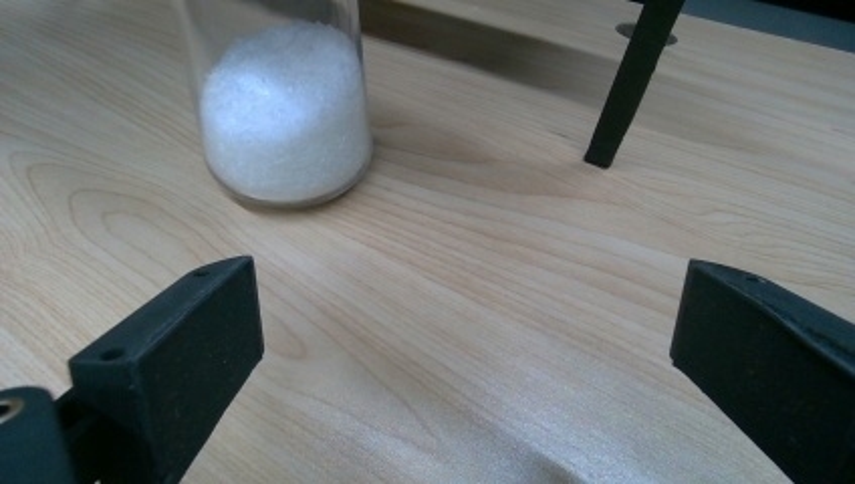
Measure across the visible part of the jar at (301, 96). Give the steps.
Physical size ≈ 4.9 cm
Edge pixels: (197, 107), (363, 90)
Size in the image = √((363 − 197)² + (107 − 90)²) = 167 px
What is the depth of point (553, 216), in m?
0.155
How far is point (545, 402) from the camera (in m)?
0.107
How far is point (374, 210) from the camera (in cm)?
15.0
